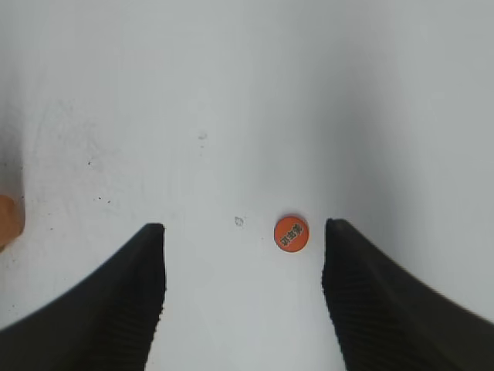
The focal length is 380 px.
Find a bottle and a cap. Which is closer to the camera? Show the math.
Bottle: at (7, 221), depth ≈ 34.7 cm
Cap: at (291, 234), depth ≈ 31.1 cm
Depths: 31.1 < 34.7
Closer to the camera: cap
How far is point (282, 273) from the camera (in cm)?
32.2
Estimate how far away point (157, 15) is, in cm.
35.6
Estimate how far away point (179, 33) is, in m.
0.351
